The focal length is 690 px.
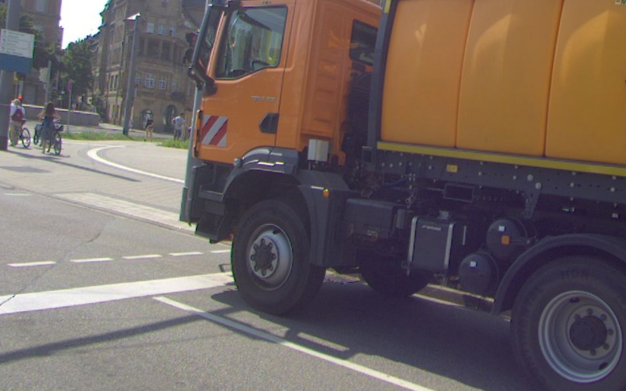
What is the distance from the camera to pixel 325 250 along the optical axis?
239 inches

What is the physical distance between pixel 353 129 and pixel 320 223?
1087 millimetres

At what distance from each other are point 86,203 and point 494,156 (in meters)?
10.4

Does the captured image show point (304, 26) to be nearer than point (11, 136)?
Yes

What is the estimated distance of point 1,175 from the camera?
17.4 m

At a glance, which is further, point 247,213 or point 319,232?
point 247,213

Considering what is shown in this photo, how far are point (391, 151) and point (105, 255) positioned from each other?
175 inches

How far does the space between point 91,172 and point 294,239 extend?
1448 centimetres

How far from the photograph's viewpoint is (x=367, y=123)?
6666 millimetres

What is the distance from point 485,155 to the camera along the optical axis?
5000 millimetres

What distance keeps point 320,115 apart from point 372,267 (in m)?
1.55

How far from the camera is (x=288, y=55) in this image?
257 inches

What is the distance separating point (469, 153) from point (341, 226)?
1.45 m

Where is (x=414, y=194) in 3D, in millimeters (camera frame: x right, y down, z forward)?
(1109, -12, 7462)

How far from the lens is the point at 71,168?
20260 millimetres

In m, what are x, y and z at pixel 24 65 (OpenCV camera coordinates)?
(-9.27, -4.12, 24.50)

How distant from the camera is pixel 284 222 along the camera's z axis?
21.1ft

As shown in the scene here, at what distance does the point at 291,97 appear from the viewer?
646 cm

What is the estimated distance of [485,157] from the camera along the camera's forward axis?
500 centimetres

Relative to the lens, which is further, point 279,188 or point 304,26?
point 279,188

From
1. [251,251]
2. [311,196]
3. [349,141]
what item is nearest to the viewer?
[311,196]

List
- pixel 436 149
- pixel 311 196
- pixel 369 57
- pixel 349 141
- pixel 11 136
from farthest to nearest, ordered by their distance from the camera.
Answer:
pixel 11 136 → pixel 349 141 → pixel 311 196 → pixel 369 57 → pixel 436 149

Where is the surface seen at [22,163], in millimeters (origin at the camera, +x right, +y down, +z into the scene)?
(-7788, -870, 20507)
